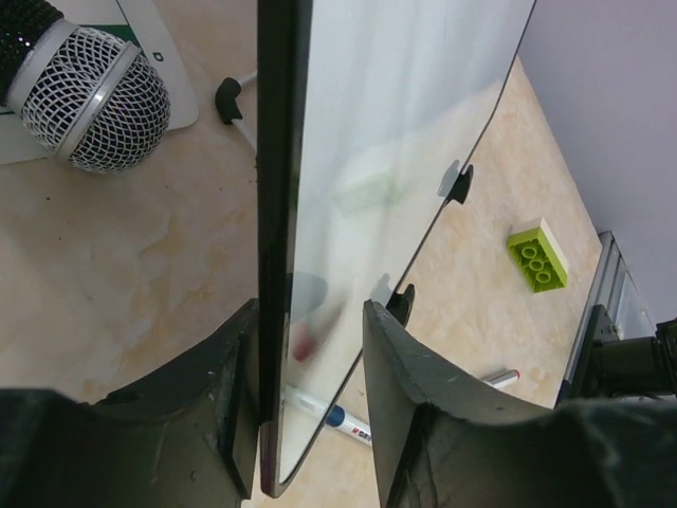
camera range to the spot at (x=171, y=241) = 0.203 m
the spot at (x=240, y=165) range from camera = 0.244 m
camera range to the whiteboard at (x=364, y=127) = 0.110 m
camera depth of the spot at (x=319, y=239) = 0.107 m
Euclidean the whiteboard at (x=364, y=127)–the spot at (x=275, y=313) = 0.049 m
